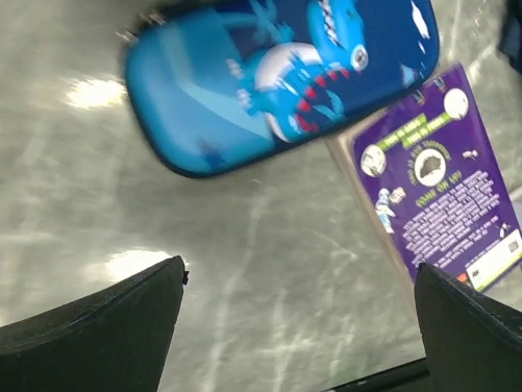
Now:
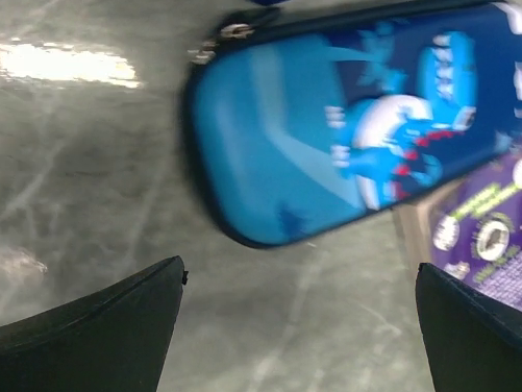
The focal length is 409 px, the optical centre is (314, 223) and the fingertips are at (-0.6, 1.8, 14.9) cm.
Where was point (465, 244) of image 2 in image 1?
[402, 172]
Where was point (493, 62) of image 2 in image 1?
[385, 4]
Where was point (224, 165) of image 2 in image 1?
[156, 116]
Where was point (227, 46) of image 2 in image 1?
[143, 28]
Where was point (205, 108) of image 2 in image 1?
[134, 76]
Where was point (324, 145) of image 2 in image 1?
[230, 91]
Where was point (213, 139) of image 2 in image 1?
[143, 97]
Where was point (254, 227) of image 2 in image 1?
[186, 160]
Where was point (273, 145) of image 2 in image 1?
[188, 96]
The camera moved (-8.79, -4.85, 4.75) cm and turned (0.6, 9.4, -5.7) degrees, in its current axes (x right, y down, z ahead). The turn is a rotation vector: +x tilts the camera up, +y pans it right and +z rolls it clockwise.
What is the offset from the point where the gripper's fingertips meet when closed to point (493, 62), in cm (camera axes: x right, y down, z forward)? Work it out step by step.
Match in image 1: (385, 4)
Lens distortion: small
Corrected for the turn = (385, 4) rotated by (-0.6, -9.4, 5.7) degrees = (338, 18)
Shift in x = 338 - 493 = -155 px
Pixels from centre = 338 - 314 = 24 px
Depth = (focal length * move right - pixels from centre * move ahead) / shift = (409 * (-8.79) - 24 * 4.75) / (-155) = (-3595.11 - 114) / (-155) = -3709.11 / (-155) = 23.9 cm
Right of the camera ~ 10.6 cm
Down from the camera ~ -9.5 cm
Offset = (right, down, depth) - fingertips = (10.6, -9.5, 23.9) - (-0.6, 1.8, 14.9) = (11.2, -11.3, 9.0) cm
Between the fingers? no
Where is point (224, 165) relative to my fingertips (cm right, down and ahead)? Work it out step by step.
Match in image 1: (156, 116)
Lens distortion: small
Corrected for the turn = (156, 116) rotated by (-0.6, -9.4, 5.7) degrees = (86, 92)
Shift in x = 86 - 224 = -138 px
Pixels from centre = 86 - 314 = -228 px
Depth = (focal length * move right - pixels from centre * move ahead) / shift = (409 * (-8.79) - (-228) * 4.75) / (-138) = (-3595.11 - (-1083)) / (-138) = -2512.11 / (-138) = 18.2 cm
Right of the camera = (x - centre x) * depth / focal length = (224 - 314) * 18.2 / 409 = -4.0 cm
Down from the camera = (y - centre y) * depth / focal length = (165 - 223) * 18.2 / 409 = -2.6 cm
Offset = (right, down, depth) - fingertips = (-4.0, -2.6, 18.2) - (-0.6, 1.8, 14.9) = (-3.4, -4.4, 3.3) cm
Between the fingers? no
